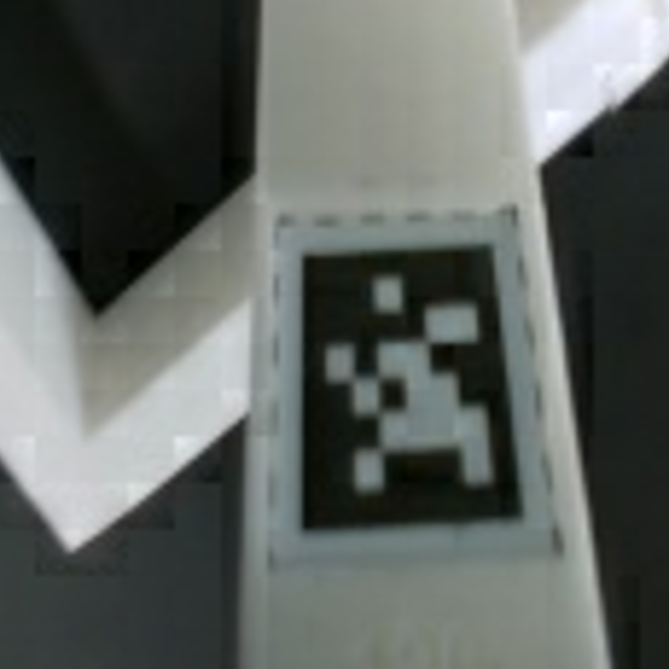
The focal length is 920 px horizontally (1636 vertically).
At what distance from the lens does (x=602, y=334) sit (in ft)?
0.993

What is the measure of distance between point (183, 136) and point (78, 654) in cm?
13.6

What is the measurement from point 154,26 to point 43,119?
3.5cm

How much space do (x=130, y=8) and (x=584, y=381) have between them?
164 mm

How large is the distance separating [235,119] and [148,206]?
0.100ft

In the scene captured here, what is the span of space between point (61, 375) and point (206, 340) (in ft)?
0.138

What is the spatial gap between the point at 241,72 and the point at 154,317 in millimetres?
48

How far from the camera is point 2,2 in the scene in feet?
0.788

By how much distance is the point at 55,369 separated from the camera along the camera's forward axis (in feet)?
0.847

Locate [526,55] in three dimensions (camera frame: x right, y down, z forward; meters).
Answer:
(0.048, -0.039, 0.227)

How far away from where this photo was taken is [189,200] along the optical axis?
269mm

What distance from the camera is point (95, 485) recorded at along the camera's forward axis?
0.266m

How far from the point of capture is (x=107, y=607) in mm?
332

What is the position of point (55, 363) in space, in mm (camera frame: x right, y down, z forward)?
(-77, 5, 259)

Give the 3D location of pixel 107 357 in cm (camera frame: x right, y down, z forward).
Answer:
(-6.6, 0.4, 27.1)

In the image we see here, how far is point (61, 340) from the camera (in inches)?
10.38

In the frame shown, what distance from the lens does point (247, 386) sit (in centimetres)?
25.8

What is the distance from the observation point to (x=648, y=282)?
295mm
